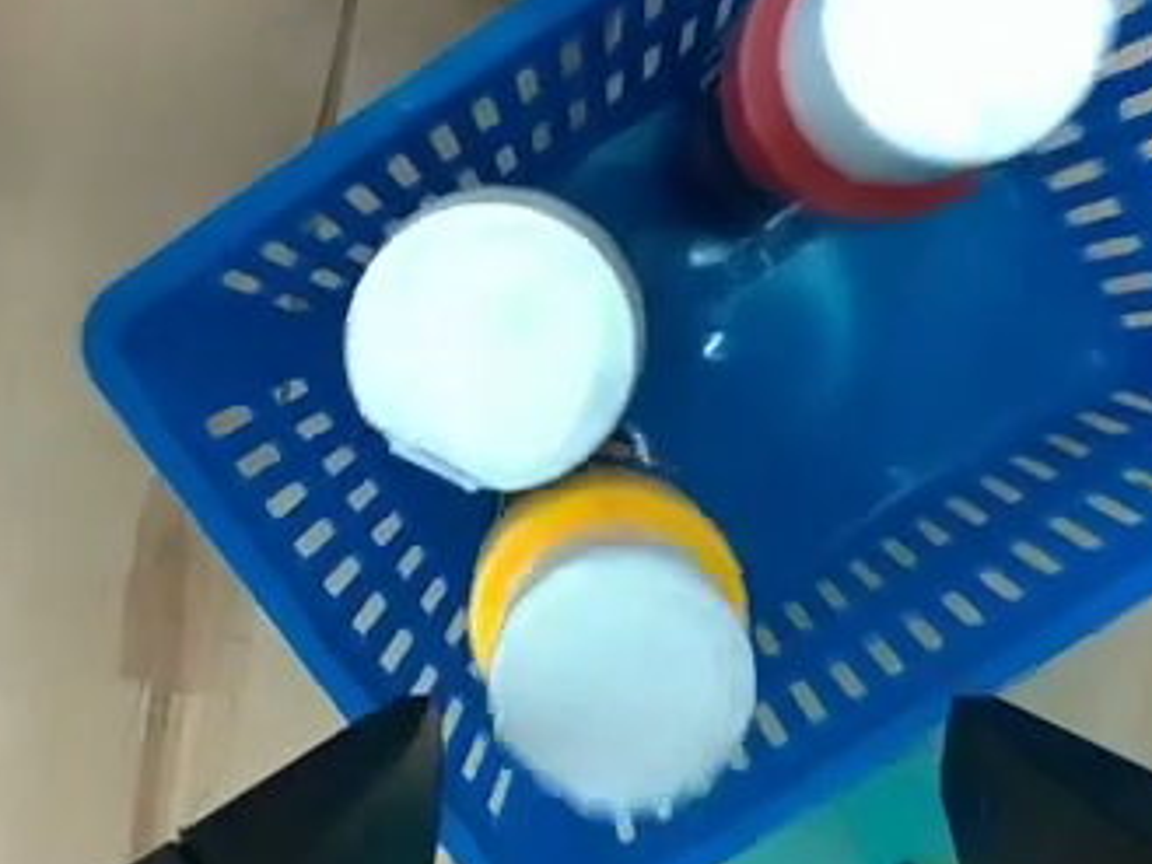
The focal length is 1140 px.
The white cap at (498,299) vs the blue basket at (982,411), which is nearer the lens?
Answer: The white cap is closer.
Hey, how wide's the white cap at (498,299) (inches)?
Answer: It measures about 1.0 in.
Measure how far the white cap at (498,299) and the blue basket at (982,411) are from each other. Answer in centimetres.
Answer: approx 13.3 cm
